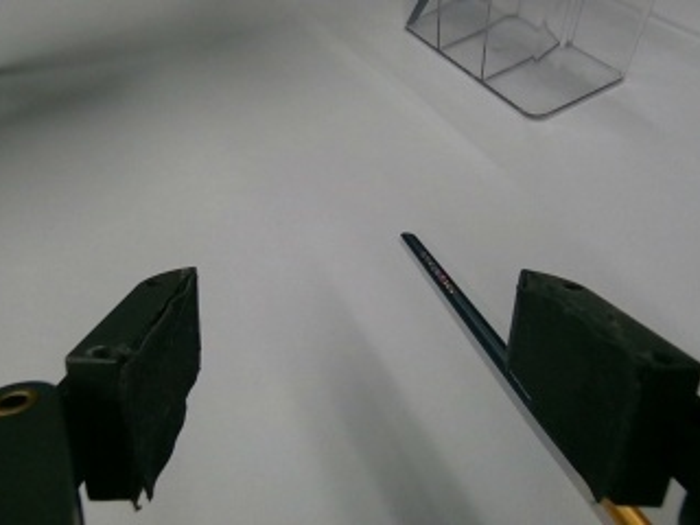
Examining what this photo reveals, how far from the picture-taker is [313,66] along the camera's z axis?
305 mm

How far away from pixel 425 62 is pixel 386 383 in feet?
0.661

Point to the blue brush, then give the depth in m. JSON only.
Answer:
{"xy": [456, 296], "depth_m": 0.191}

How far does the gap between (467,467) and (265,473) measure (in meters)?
0.067

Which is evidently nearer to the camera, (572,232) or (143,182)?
(572,232)

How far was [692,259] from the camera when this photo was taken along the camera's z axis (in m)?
0.190

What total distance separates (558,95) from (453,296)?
0.132m

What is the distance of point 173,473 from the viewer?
0.546ft

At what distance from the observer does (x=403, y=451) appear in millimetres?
162

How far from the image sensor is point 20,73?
0.362 meters

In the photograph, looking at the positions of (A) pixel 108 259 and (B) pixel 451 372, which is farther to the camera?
(A) pixel 108 259

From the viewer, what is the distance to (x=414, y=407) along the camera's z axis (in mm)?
170

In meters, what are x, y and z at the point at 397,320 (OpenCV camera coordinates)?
(0.018, 0.023, 0.191)

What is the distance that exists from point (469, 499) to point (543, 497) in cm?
2.2

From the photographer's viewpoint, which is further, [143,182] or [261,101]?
[261,101]

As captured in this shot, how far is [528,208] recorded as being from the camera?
0.702 feet

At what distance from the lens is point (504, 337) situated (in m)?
0.181

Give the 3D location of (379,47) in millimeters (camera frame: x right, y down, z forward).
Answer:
(18, -138, 307)
